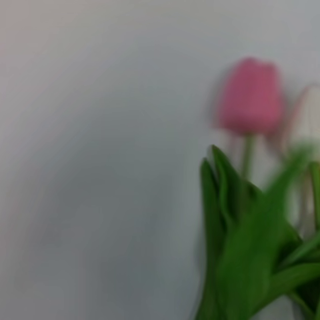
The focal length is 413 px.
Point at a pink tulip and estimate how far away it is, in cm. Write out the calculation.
Position in the image: (252, 98)
Edges: (218, 110), (277, 126)
Size in pixels = sqrt((277 - 218)^2 + (126 - 110)^2) = 61 px
True size ≈ 3.7 cm
Distance from the camera = focal length * true size / size in pixels = 413 * 3.7 / 61 = 25.1 cm
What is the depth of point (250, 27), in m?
0.285
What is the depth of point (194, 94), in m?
0.275
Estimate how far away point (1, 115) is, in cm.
27.3
